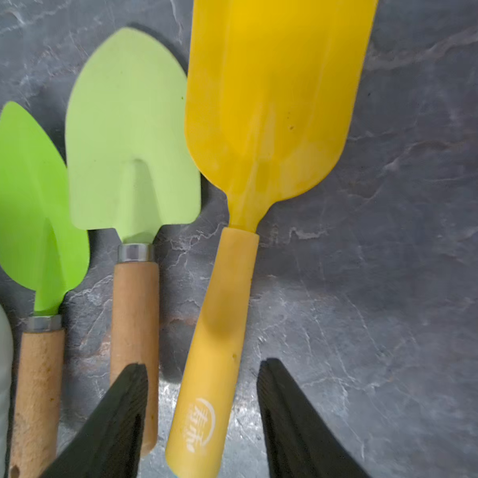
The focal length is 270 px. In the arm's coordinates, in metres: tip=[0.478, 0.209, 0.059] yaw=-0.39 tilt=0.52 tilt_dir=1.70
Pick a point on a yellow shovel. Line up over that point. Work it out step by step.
Yellow shovel: pixel (276, 53)
Where the gripper would land: (216, 358)
Error right in the picture ~ 0.023 m
Error up in the picture ~ 0.120 m
Picture right, in the arm's axes = (cos(yaw), sin(yaw)) = (cos(-0.39), sin(-0.39)) = (0.925, -0.380)
Picture up, in the arm's axes = (-sin(yaw), cos(yaw)) = (0.380, 0.925)
Move = error right * picture right + error up * picture up = 0.023 * (0.925, -0.380) + 0.120 * (0.380, 0.925) = (0.067, 0.102) m
Target = tip + move = (0.478, 0.209) + (0.067, 0.102) = (0.545, 0.311) m
Distance to move = sqrt(0.067**2 + 0.102**2) = 0.122 m
Lined up to begin with (within 0.02 m)? 0.122 >= 0.02, so no
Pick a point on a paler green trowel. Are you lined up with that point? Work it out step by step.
Paler green trowel: pixel (132, 171)
Where the gripper would land: (216, 358)
Error right in the picture ~ -0.051 m
Error up in the picture ~ 0.080 m
Picture right, in the arm's axes = (cos(yaw), sin(yaw)) = (cos(-0.39), sin(-0.39)) = (0.925, -0.380)
Picture up, in the arm's axes = (-sin(yaw), cos(yaw)) = (0.380, 0.925)
Move = error right * picture right + error up * picture up = -0.051 * (0.925, -0.380) + 0.080 * (0.380, 0.925) = (-0.017, 0.093) m
Target = tip + move = (0.478, 0.209) + (-0.017, 0.093) = (0.461, 0.302) m
Distance to move = sqrt((-0.017)**2 + 0.093**2) = 0.095 m
Lined up (within 0.02 m)? 0.095 >= 0.02, so no
